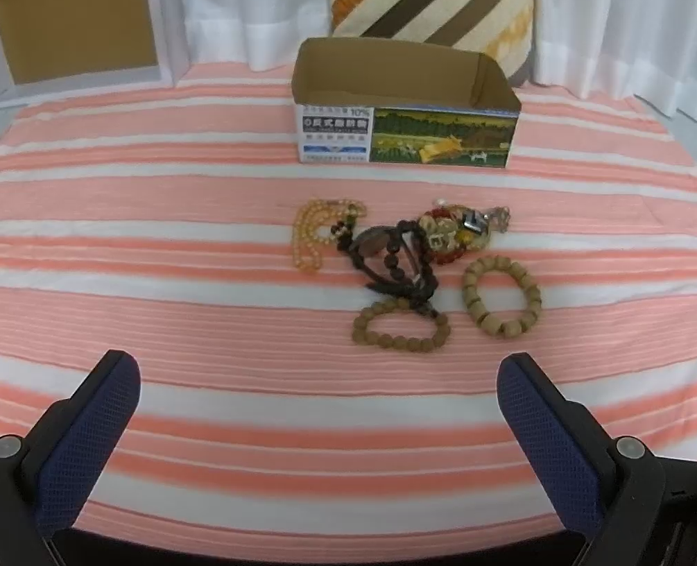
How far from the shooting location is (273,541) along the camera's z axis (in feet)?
0.792

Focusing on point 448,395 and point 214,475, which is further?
point 448,395

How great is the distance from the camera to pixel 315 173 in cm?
49.4

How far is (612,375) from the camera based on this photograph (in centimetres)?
33.0

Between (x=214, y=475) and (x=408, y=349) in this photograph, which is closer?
(x=214, y=475)

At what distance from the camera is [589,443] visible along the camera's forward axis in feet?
0.236

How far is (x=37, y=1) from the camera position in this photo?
1.769 ft

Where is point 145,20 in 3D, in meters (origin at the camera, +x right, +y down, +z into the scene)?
(-0.371, -0.476, 0.615)

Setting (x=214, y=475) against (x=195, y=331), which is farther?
(x=195, y=331)

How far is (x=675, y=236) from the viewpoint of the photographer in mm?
462

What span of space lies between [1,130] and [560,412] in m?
0.885

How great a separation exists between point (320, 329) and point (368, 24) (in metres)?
0.540

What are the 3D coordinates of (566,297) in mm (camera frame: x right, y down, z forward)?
(217, 19, 390)

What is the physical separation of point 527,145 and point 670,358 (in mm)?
372

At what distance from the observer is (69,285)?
36.0 centimetres

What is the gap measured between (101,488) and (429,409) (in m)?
0.249

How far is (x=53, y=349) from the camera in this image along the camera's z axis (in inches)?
12.27
